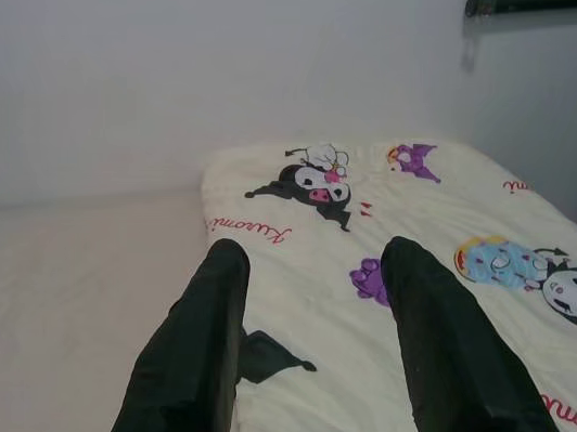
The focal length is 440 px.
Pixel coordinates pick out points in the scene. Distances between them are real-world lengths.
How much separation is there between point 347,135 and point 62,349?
67.8 cm

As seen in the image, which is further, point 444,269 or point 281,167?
point 281,167

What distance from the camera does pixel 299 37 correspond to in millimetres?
848

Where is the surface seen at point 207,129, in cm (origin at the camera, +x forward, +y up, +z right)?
(90.1, 17.6, -16.5)

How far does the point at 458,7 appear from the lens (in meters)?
0.879

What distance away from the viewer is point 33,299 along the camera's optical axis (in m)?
0.698

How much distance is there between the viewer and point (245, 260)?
10.0 cm

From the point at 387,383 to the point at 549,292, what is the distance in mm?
301

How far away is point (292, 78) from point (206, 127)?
197 millimetres

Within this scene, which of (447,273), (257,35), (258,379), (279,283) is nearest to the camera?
(447,273)

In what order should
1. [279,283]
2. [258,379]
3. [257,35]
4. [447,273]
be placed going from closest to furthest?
[447,273]
[258,379]
[279,283]
[257,35]

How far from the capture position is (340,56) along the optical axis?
2.887ft

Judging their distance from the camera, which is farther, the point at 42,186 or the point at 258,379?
the point at 42,186

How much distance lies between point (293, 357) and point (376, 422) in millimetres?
119

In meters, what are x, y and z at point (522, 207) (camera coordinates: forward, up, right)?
(0.817, 0.016, 0.420)

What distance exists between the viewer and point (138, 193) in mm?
941

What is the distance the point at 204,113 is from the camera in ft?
2.892

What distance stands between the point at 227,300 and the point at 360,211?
766mm

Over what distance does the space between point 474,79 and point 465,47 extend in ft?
0.248

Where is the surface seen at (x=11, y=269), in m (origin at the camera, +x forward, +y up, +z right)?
(0.755, -0.093, -0.485)

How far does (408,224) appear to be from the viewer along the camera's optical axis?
0.791 m

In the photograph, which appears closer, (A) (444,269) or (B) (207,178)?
(A) (444,269)

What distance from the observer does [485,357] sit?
0.223 feet
